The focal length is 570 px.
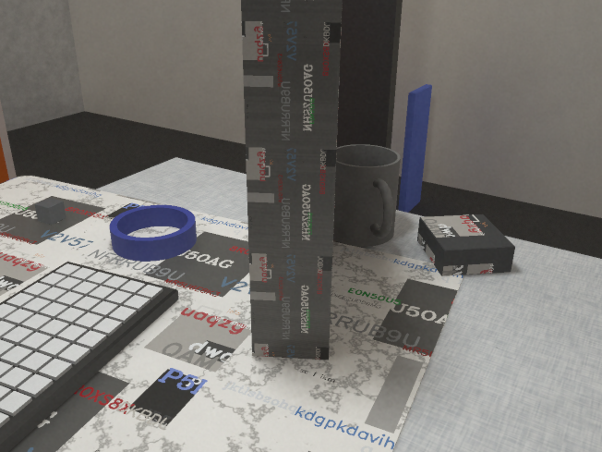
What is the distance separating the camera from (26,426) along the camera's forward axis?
1.248 ft

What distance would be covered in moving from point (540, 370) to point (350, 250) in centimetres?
23.2

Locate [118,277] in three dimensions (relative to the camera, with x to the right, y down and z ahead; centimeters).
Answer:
(-17.0, 4.8, 53.5)

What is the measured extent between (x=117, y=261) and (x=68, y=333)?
0.486ft

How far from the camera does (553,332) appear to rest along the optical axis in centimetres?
49.9

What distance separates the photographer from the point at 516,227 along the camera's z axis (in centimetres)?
254.5

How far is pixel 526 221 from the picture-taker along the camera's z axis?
260.6cm

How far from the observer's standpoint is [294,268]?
0.424 meters

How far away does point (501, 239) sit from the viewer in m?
0.584

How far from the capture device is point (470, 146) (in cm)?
284.1

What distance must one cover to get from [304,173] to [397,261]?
246 millimetres

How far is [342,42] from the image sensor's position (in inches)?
67.91

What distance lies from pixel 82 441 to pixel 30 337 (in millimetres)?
112

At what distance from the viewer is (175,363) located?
45.2 cm

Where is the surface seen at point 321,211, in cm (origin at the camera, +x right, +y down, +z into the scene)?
(1.5, -1.0, 40.2)

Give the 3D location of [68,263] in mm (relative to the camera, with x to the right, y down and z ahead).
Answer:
(-228, 37, 563)
